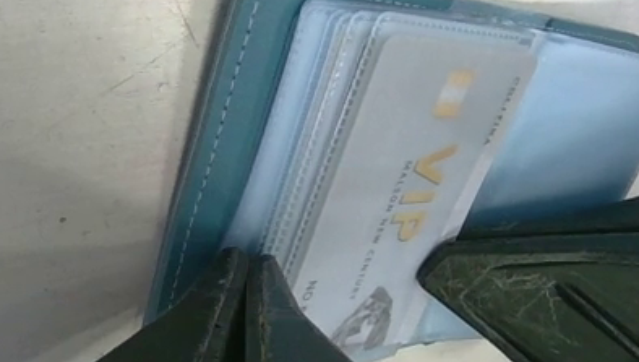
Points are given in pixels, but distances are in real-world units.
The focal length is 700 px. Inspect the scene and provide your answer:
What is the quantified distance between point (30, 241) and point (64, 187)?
1.1cm

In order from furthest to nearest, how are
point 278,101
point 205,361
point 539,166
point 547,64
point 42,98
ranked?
point 539,166, point 547,64, point 278,101, point 42,98, point 205,361

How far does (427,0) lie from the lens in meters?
0.16

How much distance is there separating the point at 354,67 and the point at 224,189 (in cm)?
3.5

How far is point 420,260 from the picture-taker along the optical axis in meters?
0.18

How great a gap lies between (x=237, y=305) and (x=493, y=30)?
3.47 inches

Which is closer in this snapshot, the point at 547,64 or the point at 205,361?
the point at 205,361

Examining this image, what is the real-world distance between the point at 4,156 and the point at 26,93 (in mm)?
11

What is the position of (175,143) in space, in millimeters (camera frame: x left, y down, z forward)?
(27, -7, 131)

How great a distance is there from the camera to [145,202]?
133mm

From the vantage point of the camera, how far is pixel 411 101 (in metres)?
0.15

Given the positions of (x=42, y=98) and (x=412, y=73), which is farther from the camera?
(x=412, y=73)

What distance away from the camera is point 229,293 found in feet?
0.38

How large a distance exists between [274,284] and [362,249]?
0.05 metres

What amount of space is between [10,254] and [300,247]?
0.202 feet

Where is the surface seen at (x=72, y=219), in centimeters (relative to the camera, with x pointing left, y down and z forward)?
(4.5, 0.7, 12.4)

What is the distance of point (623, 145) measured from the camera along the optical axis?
0.724 ft

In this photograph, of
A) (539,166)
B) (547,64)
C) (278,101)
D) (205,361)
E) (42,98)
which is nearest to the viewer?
(205,361)

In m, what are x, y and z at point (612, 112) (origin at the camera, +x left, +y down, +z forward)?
(-0.084, -0.020, 0.209)

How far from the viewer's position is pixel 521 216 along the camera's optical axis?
209mm

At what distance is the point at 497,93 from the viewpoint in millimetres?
168

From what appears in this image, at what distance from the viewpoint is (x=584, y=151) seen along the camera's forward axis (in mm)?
212

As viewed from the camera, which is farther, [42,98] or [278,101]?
[278,101]
